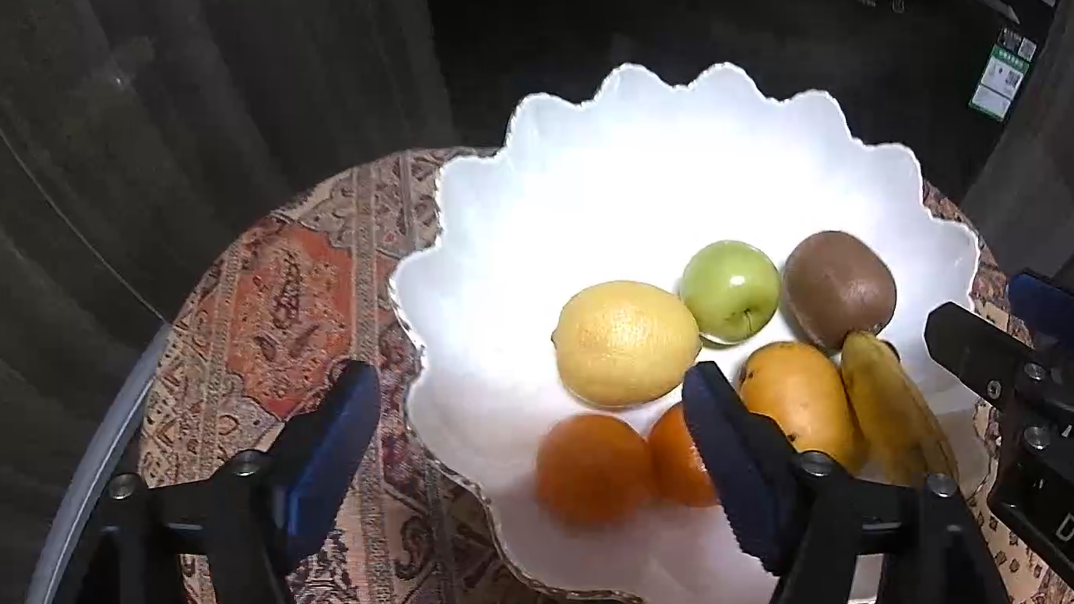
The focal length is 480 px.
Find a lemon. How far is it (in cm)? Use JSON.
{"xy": [627, 342], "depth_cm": 17.8}
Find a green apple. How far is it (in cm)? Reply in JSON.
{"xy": [730, 289], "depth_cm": 19.6}
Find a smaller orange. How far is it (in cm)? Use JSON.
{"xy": [681, 457], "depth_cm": 16.3}
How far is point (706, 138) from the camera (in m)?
0.27
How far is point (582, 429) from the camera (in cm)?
17.2
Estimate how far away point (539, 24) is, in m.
0.44
